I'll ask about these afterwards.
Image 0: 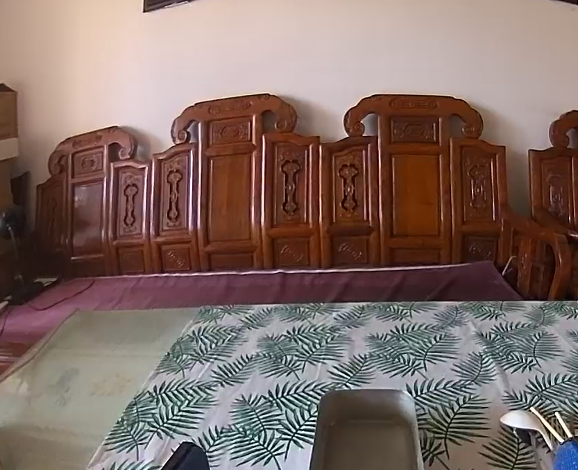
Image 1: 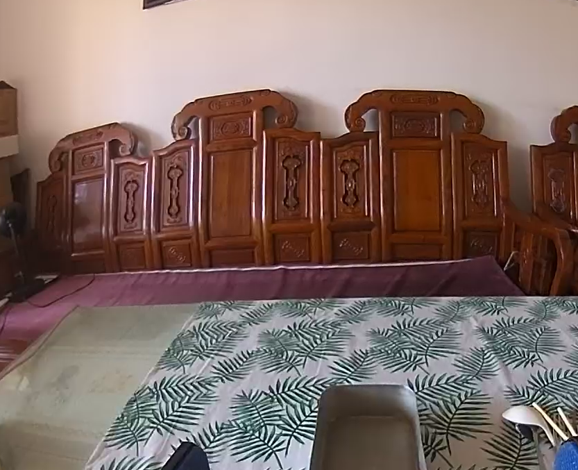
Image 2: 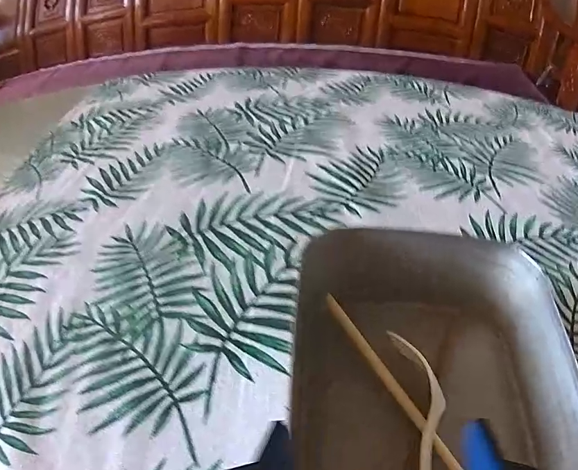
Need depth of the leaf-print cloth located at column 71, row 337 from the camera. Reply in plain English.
Roughly 0.8 feet from the viewpoint.
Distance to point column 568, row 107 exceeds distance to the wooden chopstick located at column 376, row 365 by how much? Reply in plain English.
2.1 feet more distance.
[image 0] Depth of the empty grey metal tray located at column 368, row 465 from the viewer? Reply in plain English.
Somewhere near 1.5 feet.
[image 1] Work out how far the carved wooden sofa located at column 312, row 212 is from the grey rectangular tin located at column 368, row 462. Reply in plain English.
It comes to 4.0 feet.
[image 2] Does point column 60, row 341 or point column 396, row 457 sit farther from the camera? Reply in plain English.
Point column 60, row 341, by depth.
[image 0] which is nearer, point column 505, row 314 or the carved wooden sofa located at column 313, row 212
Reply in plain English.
Looks like point column 505, row 314.
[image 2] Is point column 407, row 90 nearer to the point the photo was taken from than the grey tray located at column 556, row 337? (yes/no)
no
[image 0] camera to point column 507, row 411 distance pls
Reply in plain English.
That's 1.7 feet.
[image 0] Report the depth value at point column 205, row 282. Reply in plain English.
Estimated at 5.1 feet.
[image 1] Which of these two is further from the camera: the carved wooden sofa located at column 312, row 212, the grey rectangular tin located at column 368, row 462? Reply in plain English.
The carved wooden sofa is deeper.
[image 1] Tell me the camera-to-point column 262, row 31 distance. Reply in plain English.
Looks like 5.3 feet.
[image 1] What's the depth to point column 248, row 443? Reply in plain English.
The camera is 1.7 feet from point column 248, row 443.
